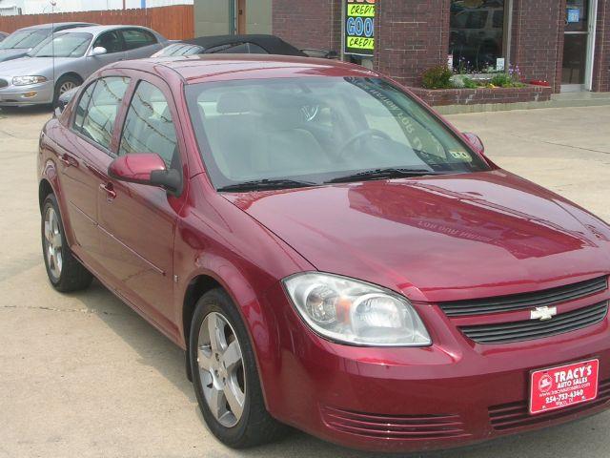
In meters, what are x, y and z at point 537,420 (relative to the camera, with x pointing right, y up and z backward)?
(0.87, -0.72, -3.47)

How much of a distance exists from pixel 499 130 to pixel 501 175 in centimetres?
925

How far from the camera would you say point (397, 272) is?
11.4 feet

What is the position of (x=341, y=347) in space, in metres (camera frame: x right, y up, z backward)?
(0.13, -0.43, -3.35)

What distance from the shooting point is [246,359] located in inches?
145

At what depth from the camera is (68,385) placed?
4.75 meters

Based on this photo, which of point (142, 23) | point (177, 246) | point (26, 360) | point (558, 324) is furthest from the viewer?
point (142, 23)

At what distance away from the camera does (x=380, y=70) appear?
16.2m

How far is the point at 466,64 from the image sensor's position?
16.8 meters

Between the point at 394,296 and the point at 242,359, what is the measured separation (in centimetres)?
72

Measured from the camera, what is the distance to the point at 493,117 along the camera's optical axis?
49.6 ft

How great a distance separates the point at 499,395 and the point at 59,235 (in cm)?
375

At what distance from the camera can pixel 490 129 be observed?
550 inches

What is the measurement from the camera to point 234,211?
4.03 meters

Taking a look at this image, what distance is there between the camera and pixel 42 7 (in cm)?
4616

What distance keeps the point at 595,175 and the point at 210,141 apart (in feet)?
22.0

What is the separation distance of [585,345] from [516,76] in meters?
13.7

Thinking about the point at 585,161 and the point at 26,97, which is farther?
the point at 26,97

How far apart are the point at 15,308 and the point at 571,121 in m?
10.8

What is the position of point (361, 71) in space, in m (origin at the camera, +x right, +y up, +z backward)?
(0.34, 0.94, -5.48)

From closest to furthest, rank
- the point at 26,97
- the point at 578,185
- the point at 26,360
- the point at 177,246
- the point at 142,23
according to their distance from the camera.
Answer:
the point at 177,246 < the point at 26,360 < the point at 578,185 < the point at 26,97 < the point at 142,23

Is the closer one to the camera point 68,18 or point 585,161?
point 585,161

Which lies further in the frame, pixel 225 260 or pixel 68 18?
pixel 68 18
